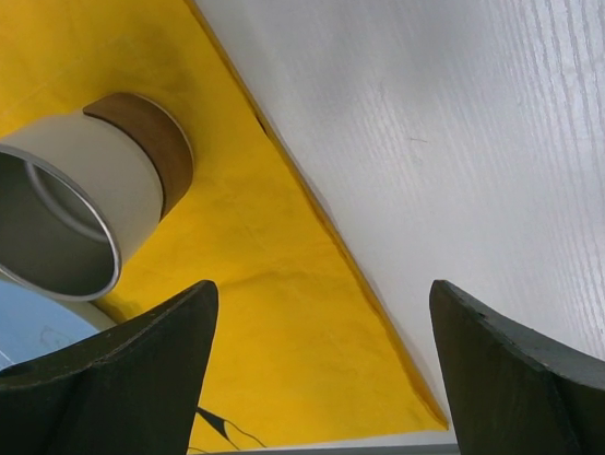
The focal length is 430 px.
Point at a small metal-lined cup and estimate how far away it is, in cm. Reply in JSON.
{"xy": [82, 183], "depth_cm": 16.1}
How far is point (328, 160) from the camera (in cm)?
22.3
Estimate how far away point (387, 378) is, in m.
0.311
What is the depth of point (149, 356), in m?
0.092
